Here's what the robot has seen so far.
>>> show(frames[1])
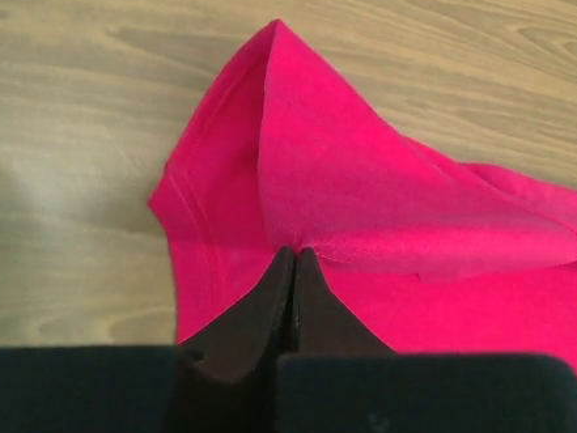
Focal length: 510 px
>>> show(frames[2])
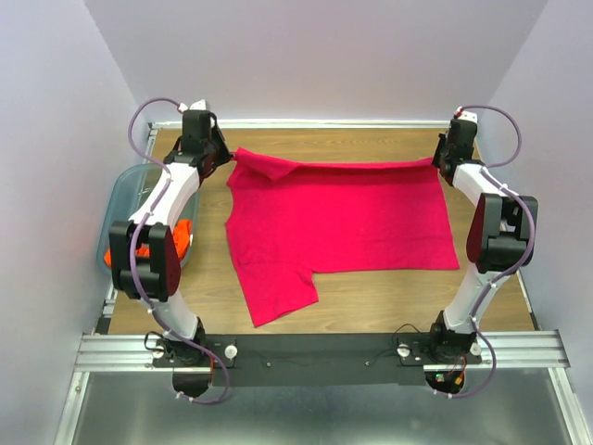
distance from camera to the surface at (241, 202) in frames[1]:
29.9 cm
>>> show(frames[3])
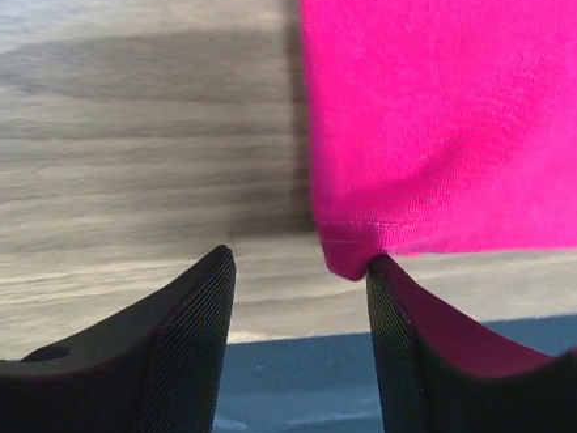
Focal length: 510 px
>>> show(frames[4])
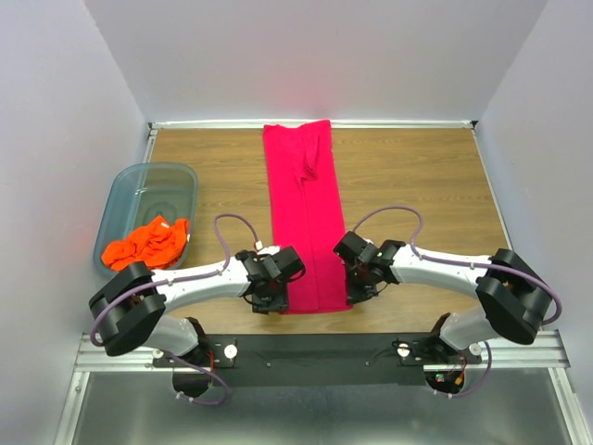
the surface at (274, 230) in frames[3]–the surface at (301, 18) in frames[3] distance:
6.5 cm
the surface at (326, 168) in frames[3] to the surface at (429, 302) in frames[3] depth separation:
3.2 cm
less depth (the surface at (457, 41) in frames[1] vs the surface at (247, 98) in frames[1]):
The surface at (247, 98) in frames[1]
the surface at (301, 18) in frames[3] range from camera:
10.8 cm
